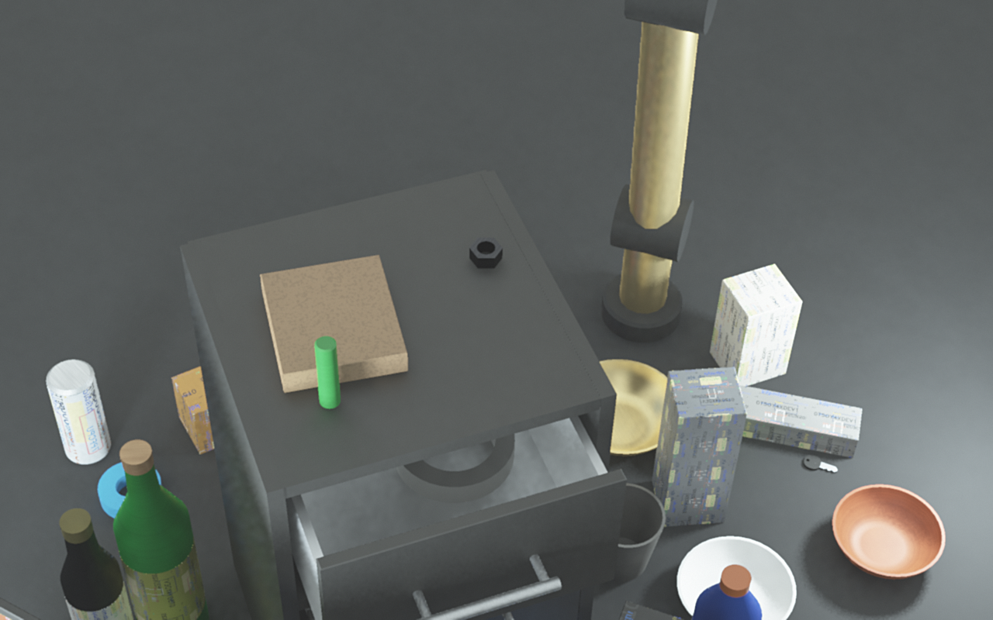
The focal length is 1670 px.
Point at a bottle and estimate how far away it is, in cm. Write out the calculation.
Position in the image: (91, 573)
Edge pixels: (61, 575), (116, 560)
Apparent size = √((116 - 61)² + (575 - 560)²) = 57 px
Actual size ≈ 5.6 cm
Distance from the camera = focal length × actual size / apparent size = 1670 × 5.6 / 57 = 164.1 cm
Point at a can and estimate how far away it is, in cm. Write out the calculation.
Position in the image: (78, 411)
Edge pixels: (55, 417), (101, 406)
Apparent size = √((101 - 55)² + (417 - 406)²) = 47 px
Actual size ≈ 5.2 cm
Distance from the camera = focal length × actual size / apparent size = 1670 × 5.2 / 47 = 184.8 cm
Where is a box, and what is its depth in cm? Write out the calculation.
Position in the image: (335, 313)
Edge pixels: (272, 333), (395, 311)
Apparent size = √((395 - 272)² + (333 - 311)²) = 125 px
Actual size ≈ 10.5 cm
Distance from the camera = focal length × actual size / apparent size = 1670 × 10.5 / 125 = 140.3 cm
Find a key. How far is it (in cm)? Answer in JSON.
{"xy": [817, 464], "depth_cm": 197.7}
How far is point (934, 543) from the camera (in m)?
1.881
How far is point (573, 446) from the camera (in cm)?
143.7
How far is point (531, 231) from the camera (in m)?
2.237
